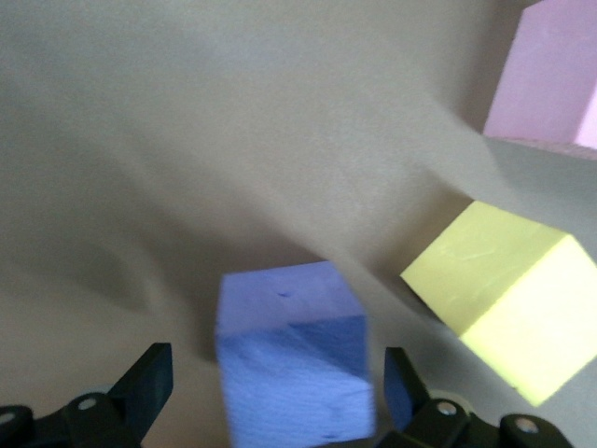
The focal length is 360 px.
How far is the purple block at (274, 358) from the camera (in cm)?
14.0
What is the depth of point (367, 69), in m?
0.173
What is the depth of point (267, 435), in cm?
14.8
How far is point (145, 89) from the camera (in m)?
0.163
